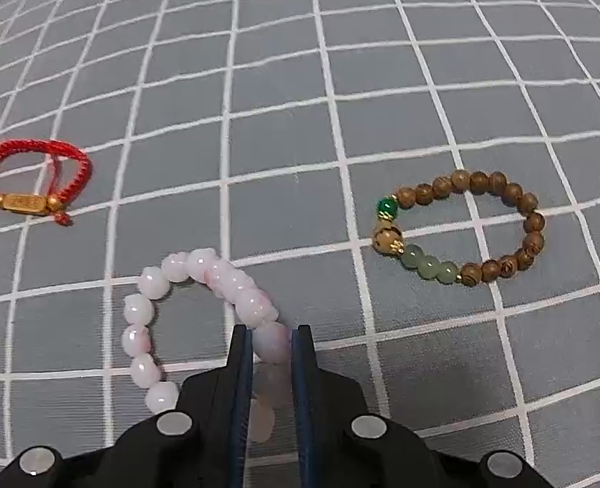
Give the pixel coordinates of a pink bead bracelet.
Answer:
(150,332)

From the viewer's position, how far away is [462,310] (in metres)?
0.152

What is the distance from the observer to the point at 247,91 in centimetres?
20.5

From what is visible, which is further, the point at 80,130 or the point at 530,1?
the point at 530,1

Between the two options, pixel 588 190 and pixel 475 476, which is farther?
pixel 588 190

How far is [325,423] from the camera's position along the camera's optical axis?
79 millimetres

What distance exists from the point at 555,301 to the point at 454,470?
109 mm

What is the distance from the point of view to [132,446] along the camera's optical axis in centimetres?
6.5

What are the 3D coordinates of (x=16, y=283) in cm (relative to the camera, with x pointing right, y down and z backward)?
(-12.7, 1.9, -16.8)

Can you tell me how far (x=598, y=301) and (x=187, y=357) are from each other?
0.162 m

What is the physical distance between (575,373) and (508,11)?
21.1 centimetres

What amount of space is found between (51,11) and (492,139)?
1.071ft

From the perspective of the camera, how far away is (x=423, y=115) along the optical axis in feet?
0.623

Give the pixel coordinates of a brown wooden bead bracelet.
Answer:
(462, 228)

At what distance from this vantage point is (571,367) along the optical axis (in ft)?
0.456

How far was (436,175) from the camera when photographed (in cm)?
17.6

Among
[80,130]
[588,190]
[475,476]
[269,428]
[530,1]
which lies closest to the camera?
[475,476]

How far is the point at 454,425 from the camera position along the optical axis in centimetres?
13.6

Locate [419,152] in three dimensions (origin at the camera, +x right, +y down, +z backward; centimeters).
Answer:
(5.2, -3.9, -18.1)
